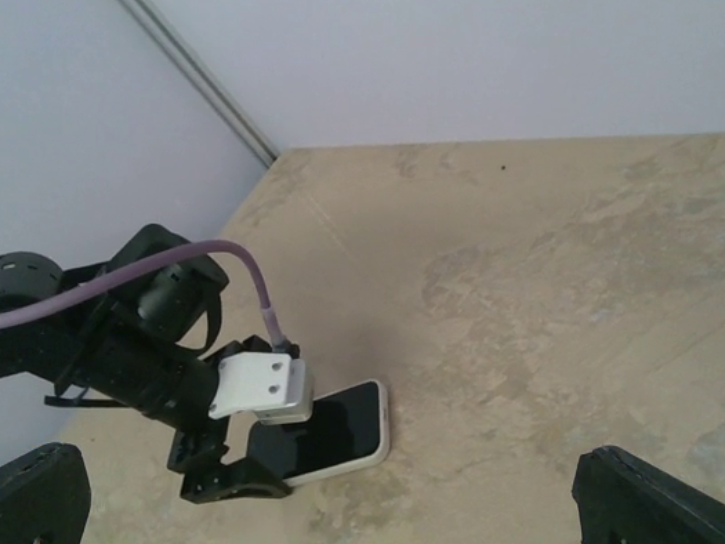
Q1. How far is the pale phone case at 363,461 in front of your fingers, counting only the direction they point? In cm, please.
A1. 25.3

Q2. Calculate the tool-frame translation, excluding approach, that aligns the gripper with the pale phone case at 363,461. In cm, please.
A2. 2.5 to the right, 24.0 down

